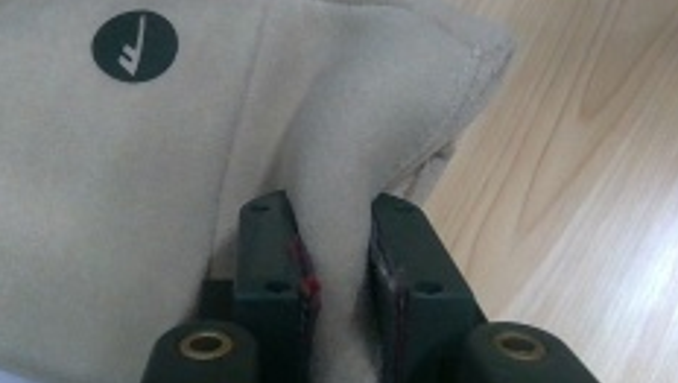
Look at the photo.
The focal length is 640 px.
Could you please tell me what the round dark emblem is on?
The beige fabric item
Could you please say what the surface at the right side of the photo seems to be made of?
Wood, or a wood-grain material
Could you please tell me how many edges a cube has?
12 edges
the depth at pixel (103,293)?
13.6 cm
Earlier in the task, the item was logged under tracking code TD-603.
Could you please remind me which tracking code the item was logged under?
TD-603
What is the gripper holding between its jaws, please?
A fold of beige fabric
